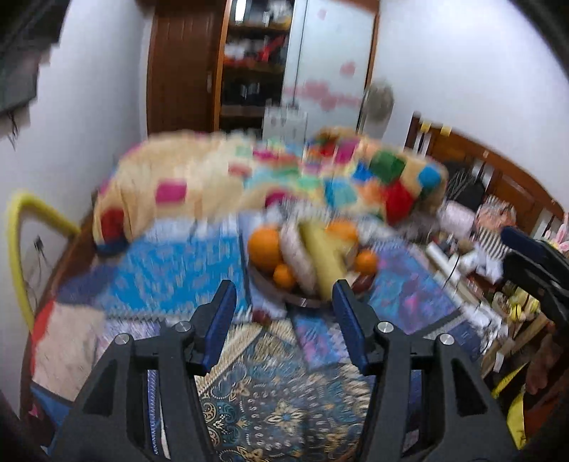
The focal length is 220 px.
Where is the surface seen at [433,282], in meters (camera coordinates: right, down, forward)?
(0.260, 0.094, 0.312)

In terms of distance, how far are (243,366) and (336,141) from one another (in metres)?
1.086

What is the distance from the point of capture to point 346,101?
1.922m

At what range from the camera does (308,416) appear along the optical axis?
147 millimetres

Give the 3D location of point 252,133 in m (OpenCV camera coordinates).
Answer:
(-0.342, -1.000, 2.106)

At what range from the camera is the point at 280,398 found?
0.163m

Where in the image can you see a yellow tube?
(14, 243)

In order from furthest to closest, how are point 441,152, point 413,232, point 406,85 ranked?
point 406,85 > point 441,152 > point 413,232

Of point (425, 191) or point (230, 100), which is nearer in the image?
point (425, 191)

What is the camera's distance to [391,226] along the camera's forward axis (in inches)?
27.18

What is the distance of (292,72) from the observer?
1.665 m

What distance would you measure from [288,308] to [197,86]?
8.652 ft

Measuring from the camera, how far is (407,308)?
268 millimetres

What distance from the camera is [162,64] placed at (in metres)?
1.664

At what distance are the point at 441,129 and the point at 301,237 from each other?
1581mm

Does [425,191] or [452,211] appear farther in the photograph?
[452,211]

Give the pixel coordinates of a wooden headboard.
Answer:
(498,170)

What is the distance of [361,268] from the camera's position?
0.283 meters

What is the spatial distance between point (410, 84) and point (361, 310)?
206.5 cm

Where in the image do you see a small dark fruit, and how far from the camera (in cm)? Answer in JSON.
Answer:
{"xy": [260, 316], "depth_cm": 24.7}

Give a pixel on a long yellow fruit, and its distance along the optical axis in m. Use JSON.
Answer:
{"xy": [322, 254], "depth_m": 0.257}
